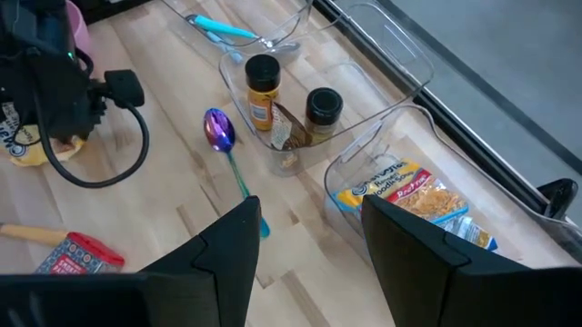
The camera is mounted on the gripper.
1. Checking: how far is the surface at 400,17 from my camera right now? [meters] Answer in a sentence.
The z-distance from the camera to the surface at 400,17 is 1.882 meters.
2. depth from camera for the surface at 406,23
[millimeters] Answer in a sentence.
From the lens, the surface at 406,23 is about 1862 millimeters away.
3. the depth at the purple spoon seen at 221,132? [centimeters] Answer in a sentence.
The camera is separated from the purple spoon seen at 221,132 by 42.9 centimeters.
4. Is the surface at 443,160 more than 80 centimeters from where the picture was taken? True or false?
False.
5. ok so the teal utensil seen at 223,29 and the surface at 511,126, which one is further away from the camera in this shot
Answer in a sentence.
Measured from the camera, the farther of the teal utensil seen at 223,29 and the surface at 511,126 is the surface at 511,126.
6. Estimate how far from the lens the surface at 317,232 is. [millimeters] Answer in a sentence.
The surface at 317,232 sits 398 millimeters from the camera.
